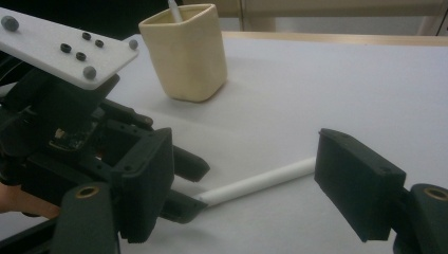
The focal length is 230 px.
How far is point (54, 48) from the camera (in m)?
0.110
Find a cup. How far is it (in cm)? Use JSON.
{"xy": [184, 43], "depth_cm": 26.7}
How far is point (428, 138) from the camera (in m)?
0.215
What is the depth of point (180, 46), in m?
0.269
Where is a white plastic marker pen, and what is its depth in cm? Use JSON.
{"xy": [176, 10], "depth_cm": 31.4}
